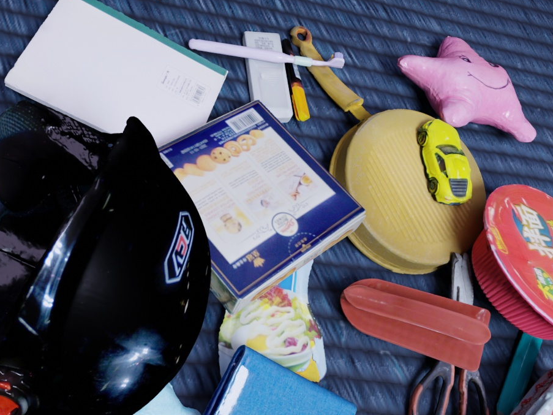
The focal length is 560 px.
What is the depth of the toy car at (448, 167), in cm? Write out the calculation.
Edges: (435, 118), (455, 205)
Real size across the line of sight ≈ 10.2 cm
Apparent size = √((455 − 435)² + (205 − 118)²) = 89 px
Depth = focal length × real size ÷ apparent size = 560 × 10.2 ÷ 89 = 64.2 cm
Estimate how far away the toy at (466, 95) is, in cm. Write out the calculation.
Edges: (443, 39), (531, 142)
Real size across the line of sight ≈ 17.8 cm
Apparent size = √((531 − 443)² + (142 − 39)²) = 135 px
Depth = focal length × real size ÷ apparent size = 560 × 17.8 ÷ 135 = 73.8 cm
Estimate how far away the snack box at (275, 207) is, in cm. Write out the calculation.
Edges: (201, 126), (299, 267)
Real size across the line of sight ≈ 17.8 cm
Apparent size = √((299 − 201)² + (267 − 126)²) = 172 px
Depth = focal length × real size ÷ apparent size = 560 × 17.8 ÷ 172 = 58.0 cm
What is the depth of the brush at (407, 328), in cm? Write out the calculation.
Edges: (340, 295), (490, 339)
Real size across the line of sight ≈ 15.8 cm
Apparent size = √((490 − 340)² + (339 − 295)²) = 156 px
Depth = focal length × real size ÷ apparent size = 560 × 15.8 ÷ 156 = 56.7 cm
